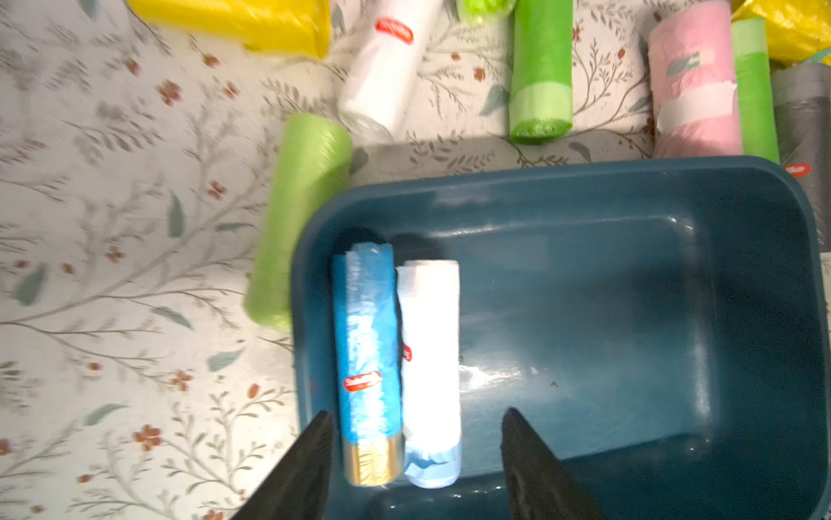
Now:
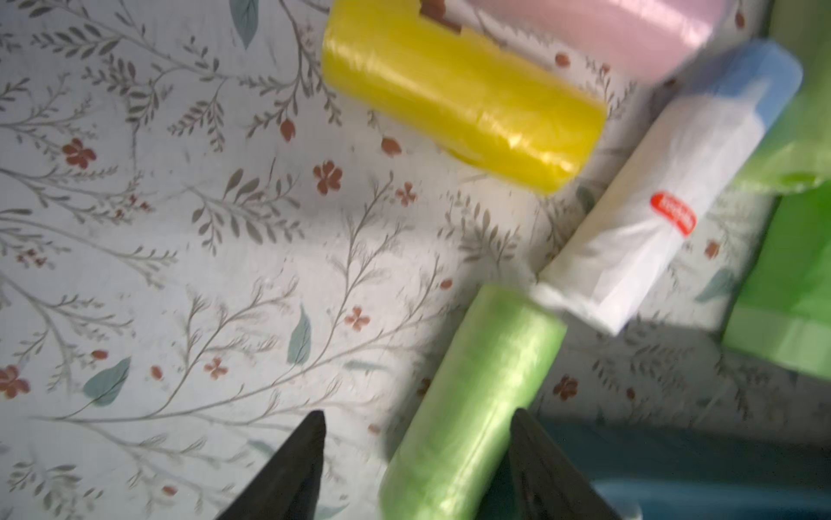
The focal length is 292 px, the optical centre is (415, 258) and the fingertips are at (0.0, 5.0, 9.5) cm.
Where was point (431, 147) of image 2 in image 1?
[240, 53]
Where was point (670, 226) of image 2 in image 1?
[391, 37]
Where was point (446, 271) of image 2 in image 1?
[276, 138]
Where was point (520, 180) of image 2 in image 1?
[291, 49]
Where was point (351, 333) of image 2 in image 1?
[214, 202]
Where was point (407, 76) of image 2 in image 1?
out of view
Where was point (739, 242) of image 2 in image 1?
[499, 64]
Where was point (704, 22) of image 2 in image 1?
out of view
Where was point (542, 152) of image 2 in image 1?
[278, 13]
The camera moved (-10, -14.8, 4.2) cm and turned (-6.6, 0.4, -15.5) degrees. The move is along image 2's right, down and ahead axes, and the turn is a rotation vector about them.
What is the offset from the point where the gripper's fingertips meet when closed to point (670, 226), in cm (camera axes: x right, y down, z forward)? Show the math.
Match in image 1: (391, 37)
Lens distortion: small, but non-square pixels can throw off triangulation
Estimated depth ≈ 14.0 cm
Right of the camera ≈ 12.3 cm
Down from the camera ≈ -1.4 cm
From the fingertips = (right, down, depth) − fingertips = (12.3, -1.4, 14.0) − (0.0, 5.0, 9.5) = (12.3, -6.4, 4.5) cm
Between the fingers? no
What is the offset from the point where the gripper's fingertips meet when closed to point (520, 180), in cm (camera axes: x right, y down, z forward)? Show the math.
Match in image 1: (291, 49)
Lens distortion: small
Corrected for the turn = (291, 49) rotated by (6.6, -0.4, 15.5) degrees = (347, -37)
Shift in y = -37 − 180 = -217 px
Pixels from centre = -37 − 258 = -295 px
Depth = (focal length × move down − pixels from centre × move ahead) / shift = (292 × (-14.8) − (-295) × 4.2) / (-217) = (-4321.6 − (-1239)) / (-217) = -3082.6 / (-217) = 14.2 cm
Right of the camera ≈ 5.1 cm
Down from the camera ≈ -3.6 cm
From the fingertips = (right, down, depth) − fingertips = (5.1, -3.6, 14.2) − (0.0, 5.0, 9.5) = (5.1, -8.6, 4.7) cm
Between the fingers? no
